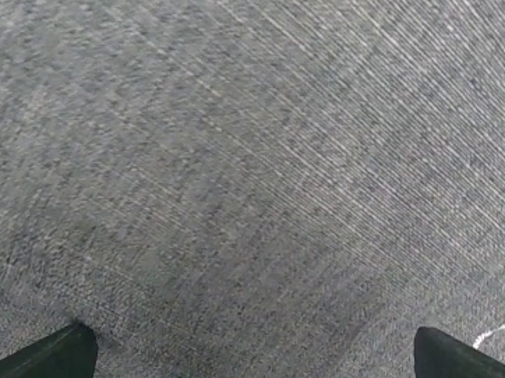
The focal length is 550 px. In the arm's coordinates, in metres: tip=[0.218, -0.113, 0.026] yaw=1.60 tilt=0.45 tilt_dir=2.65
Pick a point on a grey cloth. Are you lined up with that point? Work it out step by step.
Grey cloth: pixel (258, 155)
Where the gripper would land: (247, 322)
Offset right in the picture ≈ 0.003 m
Offset up in the picture ≈ 0.049 m
Picture right, in the arm's axes = (cos(yaw), sin(yaw)) = (cos(1.60), sin(1.60)) = (-0.029, 1.000)
Picture up, in the arm's axes = (-sin(yaw), cos(yaw)) = (-1.000, -0.029)
Move = offset right · picture right + offset up · picture up = 0.003 · (-0.029, 1.000) + 0.049 · (-1.000, -0.029) = (-0.049, 0.002) m
Goal = tip + move = (0.218, -0.113) + (-0.049, 0.002) = (0.169, -0.111) m
Length of the move = √((-0.049)² + 0.002²) = 0.049 m
Lined up (within 0.02 m)? 0.049 ≥ 0.02, so no
